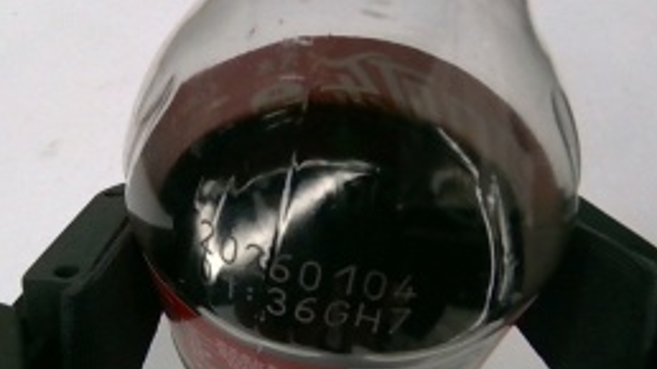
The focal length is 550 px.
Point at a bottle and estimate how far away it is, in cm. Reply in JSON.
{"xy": [350, 159], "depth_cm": 6.7}
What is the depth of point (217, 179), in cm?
7.1
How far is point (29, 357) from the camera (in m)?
0.07
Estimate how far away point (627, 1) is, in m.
0.35
